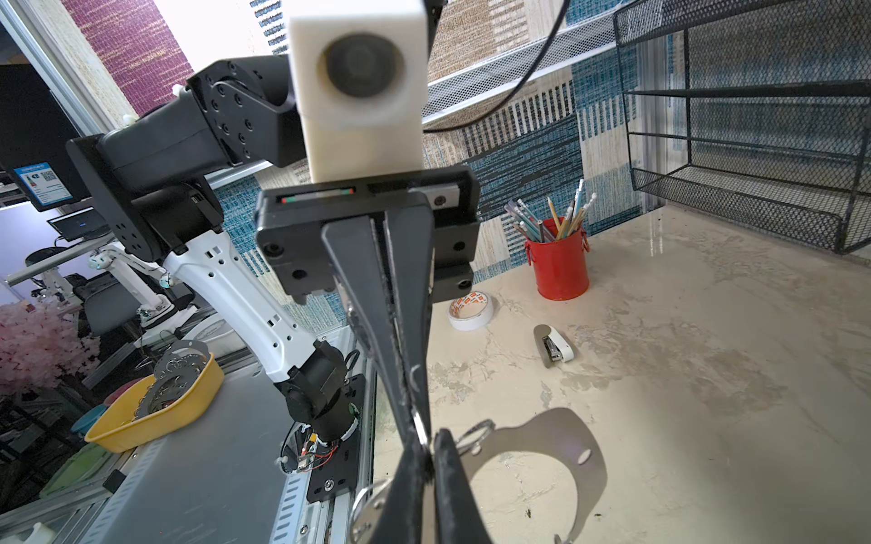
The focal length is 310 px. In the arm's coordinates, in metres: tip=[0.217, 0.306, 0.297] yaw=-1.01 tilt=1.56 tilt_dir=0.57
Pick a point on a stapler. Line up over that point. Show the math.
Stapler: pixel (554, 345)
Spot straight below the gripper: below the image
Error right in the image ≈ 0.099 m
Error up in the image ≈ 0.297 m
Image right, in the arm's axes = (cos(yaw), sin(yaw)) = (cos(-1.01), sin(-1.01)) = (0.532, -0.847)
Image up, in the arm's axes = (-sin(yaw), cos(yaw)) = (0.847, 0.532)
Move = error right × image right + error up × image up = 0.099 × (0.532, -0.847) + 0.297 × (0.847, 0.532) = (0.304, 0.074) m
Goal = tip + move = (0.217, 0.306) + (0.304, 0.074) = (0.521, 0.380) m
Length of the move = √(0.304² + 0.074²) = 0.313 m
Lined up before moving (within 0.02 m)? 0.313 ≥ 0.02, so no
